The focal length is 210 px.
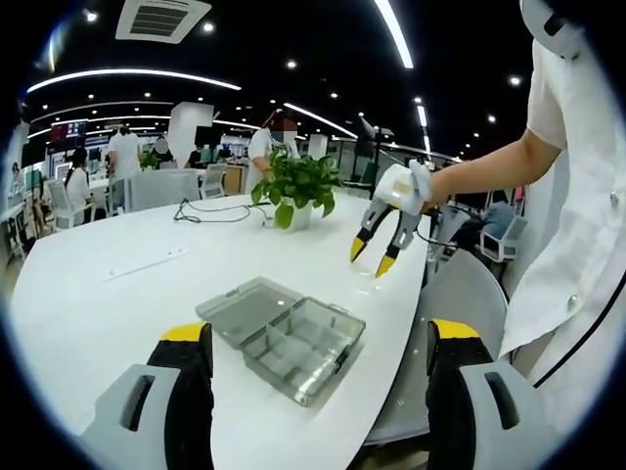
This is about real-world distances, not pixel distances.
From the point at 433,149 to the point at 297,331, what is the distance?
6461mm

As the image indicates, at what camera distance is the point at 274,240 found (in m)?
0.67

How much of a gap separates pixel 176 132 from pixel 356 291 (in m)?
5.60

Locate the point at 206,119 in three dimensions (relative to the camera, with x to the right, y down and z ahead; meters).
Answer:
(-2.925, -3.012, 4.260)

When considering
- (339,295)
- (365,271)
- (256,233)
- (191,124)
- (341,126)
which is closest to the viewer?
(339,295)

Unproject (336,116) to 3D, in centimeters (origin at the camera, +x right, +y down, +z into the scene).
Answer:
(50.9, -314.0, 483.7)

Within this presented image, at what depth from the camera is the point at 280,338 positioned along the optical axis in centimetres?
25.5

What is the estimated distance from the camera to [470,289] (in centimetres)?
29.8

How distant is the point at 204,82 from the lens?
3.14 m

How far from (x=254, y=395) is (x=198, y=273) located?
322 mm

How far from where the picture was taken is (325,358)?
271 millimetres

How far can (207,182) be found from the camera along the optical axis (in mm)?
2468

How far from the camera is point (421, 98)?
3.12m

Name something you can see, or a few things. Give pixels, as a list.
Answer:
- box (294,338)

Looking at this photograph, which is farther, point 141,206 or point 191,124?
point 191,124

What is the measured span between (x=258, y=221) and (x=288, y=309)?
585mm

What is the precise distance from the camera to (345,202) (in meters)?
1.55

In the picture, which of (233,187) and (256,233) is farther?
(233,187)
